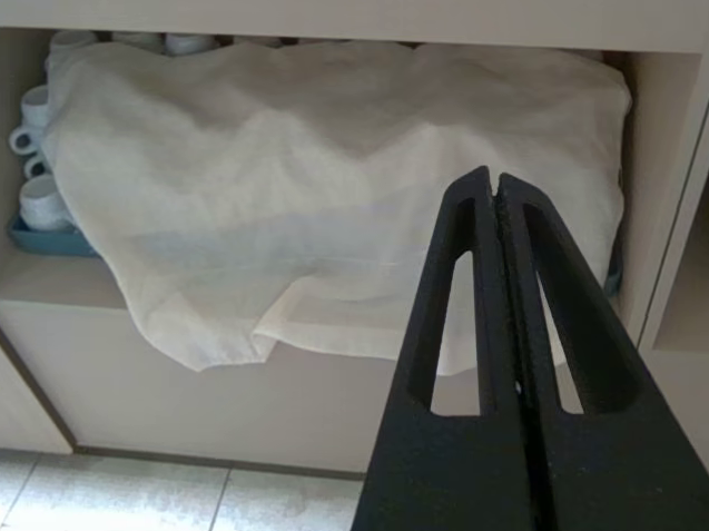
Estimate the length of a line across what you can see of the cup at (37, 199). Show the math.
Real span ≈ 7.2 cm
Opposite edges: (29, 180), (52, 231)
Span in the image = √((52 − 29)² + (231 − 180)²) = 56 px
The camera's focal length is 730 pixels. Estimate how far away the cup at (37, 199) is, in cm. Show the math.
Depth = focal length × real span / span in the image = 730 × 7.2 / 56 = 93.9 cm
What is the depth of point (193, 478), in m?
1.15
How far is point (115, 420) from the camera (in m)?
1.08
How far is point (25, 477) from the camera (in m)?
1.16
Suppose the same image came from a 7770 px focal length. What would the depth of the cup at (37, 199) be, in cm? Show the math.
Depth = focal length × real span / span in the image = 7770 × 7.2 / 56 = 999.0 cm
